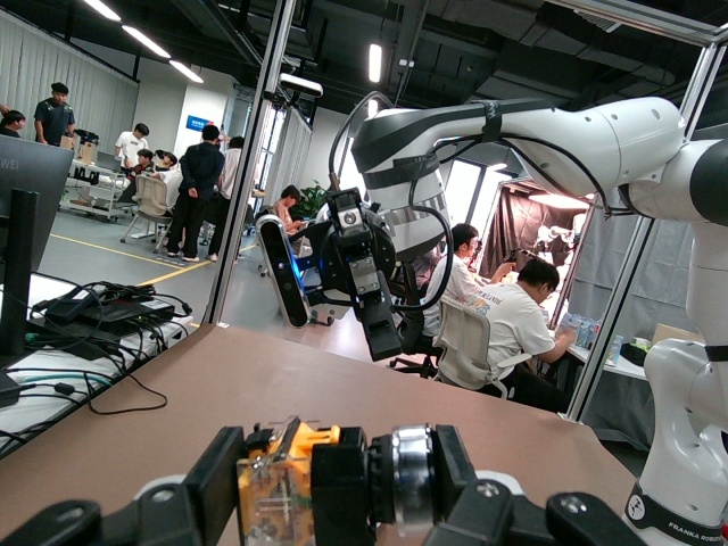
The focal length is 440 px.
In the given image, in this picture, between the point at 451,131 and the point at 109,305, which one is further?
the point at 109,305

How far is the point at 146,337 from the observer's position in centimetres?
113.2

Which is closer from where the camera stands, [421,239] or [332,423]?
[421,239]

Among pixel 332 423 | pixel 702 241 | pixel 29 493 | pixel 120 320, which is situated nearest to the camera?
pixel 702 241

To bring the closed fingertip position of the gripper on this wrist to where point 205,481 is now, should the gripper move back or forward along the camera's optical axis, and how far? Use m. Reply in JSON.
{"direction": "back", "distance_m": 0.043}

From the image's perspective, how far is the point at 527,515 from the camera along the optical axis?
10.7cm

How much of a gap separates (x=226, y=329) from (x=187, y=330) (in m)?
0.124

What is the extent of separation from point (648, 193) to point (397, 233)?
0.319 m

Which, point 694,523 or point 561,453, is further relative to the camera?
point 561,453

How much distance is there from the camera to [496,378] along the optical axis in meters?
2.335

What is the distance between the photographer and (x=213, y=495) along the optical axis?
126 millimetres

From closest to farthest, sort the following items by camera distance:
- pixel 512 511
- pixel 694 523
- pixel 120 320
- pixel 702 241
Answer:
pixel 512 511, pixel 702 241, pixel 694 523, pixel 120 320

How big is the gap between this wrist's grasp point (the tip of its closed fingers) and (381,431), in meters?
0.888

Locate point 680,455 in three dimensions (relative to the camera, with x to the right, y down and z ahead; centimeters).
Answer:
(49.9, 28.3, 69.6)

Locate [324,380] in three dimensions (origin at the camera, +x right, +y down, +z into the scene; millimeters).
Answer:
(-117, 280, 1205)

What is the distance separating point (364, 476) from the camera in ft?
0.450

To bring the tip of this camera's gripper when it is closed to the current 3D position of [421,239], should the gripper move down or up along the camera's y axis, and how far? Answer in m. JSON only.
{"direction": "up", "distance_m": 0.107}

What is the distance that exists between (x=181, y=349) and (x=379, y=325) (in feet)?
2.913

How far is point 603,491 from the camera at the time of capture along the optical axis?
99.1 cm

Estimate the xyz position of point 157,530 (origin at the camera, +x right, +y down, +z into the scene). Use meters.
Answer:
(-0.046, 0.055, 0.095)

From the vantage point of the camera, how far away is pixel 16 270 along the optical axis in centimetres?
86.3

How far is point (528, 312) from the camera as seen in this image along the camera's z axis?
2366 millimetres

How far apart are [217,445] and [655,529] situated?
83.9cm

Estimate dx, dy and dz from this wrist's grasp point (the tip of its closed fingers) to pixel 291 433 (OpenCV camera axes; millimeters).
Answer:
(-16, -7, -9)

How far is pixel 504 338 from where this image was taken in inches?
93.15

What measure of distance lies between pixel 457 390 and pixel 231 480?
133.9 centimetres

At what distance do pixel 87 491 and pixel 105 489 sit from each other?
22 millimetres
